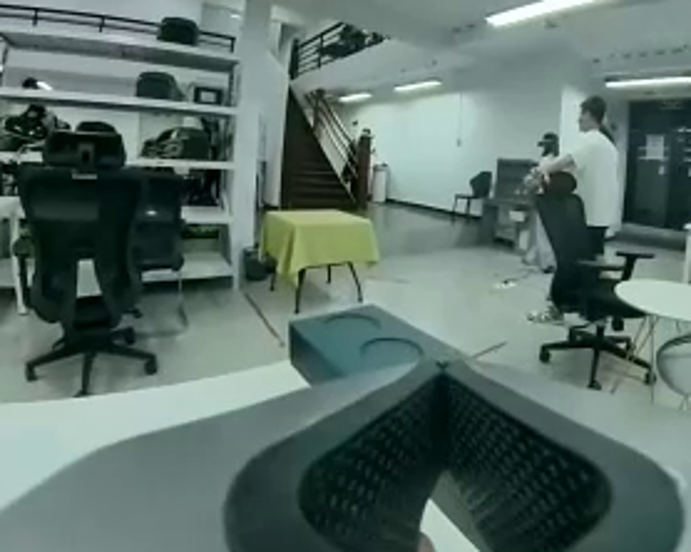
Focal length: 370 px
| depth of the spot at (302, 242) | 102.3 in |
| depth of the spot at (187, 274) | 120.8 in |
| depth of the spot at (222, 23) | 292.1 in |
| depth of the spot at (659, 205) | 191.2 in |
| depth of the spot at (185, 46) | 94.6 in |
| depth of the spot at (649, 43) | 117.1 in |
